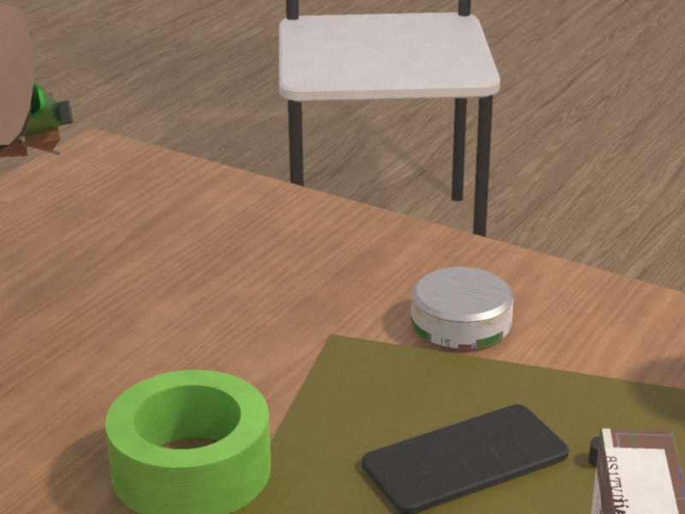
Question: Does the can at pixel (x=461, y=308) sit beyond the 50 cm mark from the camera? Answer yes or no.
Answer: Yes

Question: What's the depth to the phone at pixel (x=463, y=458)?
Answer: The depth of the phone at pixel (x=463, y=458) is 98.2 cm.

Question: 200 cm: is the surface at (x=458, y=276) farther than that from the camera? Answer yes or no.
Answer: No

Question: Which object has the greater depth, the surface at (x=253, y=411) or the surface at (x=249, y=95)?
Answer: Of the surface at (x=253, y=411) and the surface at (x=249, y=95), the one sitting further away is the surface at (x=249, y=95).

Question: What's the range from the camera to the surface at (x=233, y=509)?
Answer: The camera's distance to the surface at (x=233, y=509) comes out to 94.5 cm.

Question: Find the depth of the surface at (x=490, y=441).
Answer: The range from the camera to the surface at (x=490, y=441) is 99.9 cm.

